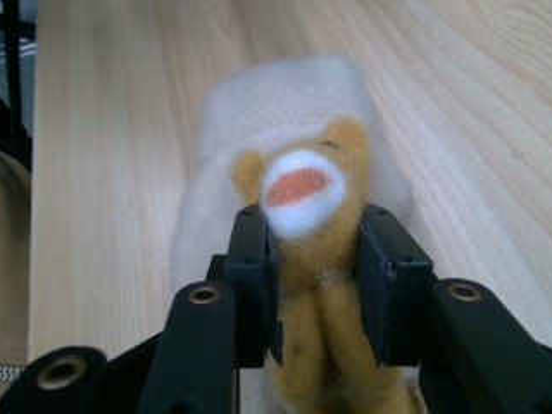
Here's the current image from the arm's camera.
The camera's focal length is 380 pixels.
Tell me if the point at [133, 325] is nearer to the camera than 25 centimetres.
yes

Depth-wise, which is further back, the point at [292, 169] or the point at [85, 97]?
point at [85, 97]

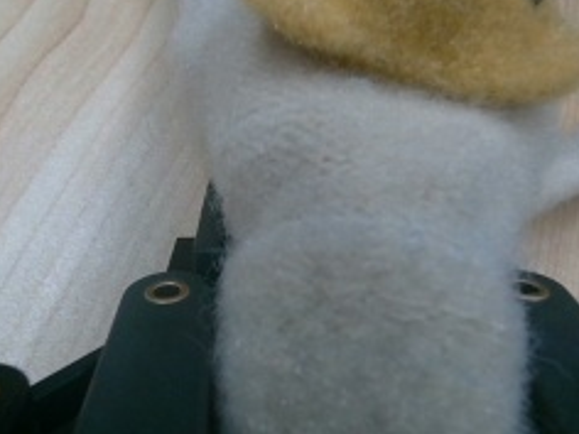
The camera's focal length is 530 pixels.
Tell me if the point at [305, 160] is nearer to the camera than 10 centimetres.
yes

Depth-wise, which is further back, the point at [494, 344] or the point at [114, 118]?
point at [114, 118]

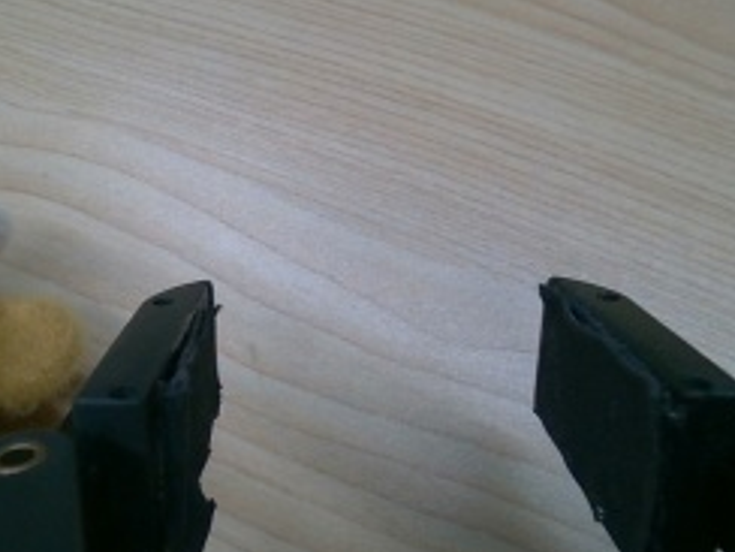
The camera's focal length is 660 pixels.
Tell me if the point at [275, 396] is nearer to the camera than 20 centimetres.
yes

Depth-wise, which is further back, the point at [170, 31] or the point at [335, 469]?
point at [170, 31]

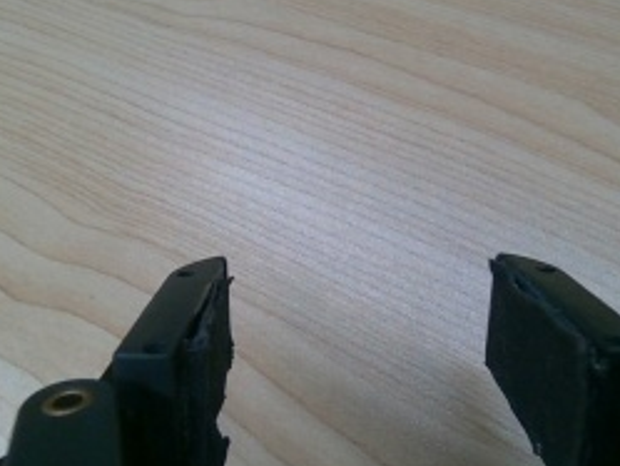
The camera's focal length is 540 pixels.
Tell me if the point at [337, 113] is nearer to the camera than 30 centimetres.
yes

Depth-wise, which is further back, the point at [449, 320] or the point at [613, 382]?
point at [449, 320]

